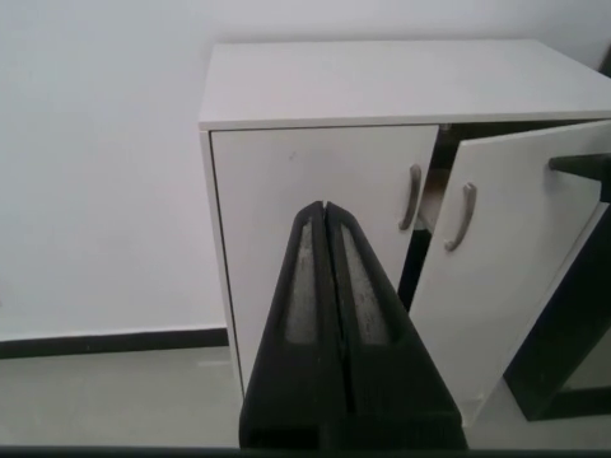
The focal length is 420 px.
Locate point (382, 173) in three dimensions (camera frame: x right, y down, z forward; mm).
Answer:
(76, -55, 416)

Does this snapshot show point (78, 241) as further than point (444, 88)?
Yes

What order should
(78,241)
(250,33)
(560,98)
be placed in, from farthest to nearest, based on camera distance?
(78,241) > (250,33) > (560,98)

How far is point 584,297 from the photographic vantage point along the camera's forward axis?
0.664 metres

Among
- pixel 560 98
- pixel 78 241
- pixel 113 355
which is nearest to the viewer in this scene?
pixel 560 98

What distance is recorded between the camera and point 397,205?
44.6 cm

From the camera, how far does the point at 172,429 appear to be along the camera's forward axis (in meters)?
0.809

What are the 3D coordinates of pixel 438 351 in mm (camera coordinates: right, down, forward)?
(202, 187, 635)

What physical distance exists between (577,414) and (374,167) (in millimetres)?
809

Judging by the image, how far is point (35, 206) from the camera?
2.192 feet

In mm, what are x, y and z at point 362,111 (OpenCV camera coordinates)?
(51, -105, 376)

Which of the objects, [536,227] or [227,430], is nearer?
[536,227]

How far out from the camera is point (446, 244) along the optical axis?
1.594ft

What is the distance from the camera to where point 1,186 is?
63.8cm

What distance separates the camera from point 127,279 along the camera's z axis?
2.602 feet

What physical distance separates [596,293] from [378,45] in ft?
1.615

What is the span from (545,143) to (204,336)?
2.464 ft

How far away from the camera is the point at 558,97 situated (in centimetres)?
42.1

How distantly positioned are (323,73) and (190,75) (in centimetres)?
22.0

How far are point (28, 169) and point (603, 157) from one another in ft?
2.415

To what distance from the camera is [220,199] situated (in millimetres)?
401

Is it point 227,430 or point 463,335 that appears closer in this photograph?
point 463,335

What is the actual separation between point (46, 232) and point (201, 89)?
0.383 m
